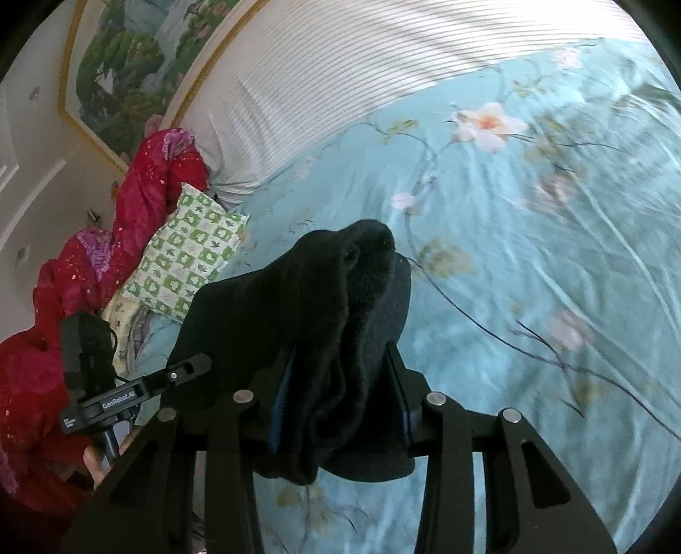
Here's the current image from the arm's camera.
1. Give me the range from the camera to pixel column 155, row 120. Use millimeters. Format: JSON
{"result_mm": 742}
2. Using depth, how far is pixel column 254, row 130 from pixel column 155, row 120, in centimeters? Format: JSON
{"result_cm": 67.6}
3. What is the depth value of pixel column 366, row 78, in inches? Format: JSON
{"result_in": 15.1}
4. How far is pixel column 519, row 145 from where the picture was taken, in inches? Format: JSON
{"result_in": 8.9}
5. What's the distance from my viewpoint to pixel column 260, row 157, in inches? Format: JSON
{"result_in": 23.9}
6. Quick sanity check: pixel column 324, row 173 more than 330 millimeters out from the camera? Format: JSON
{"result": true}
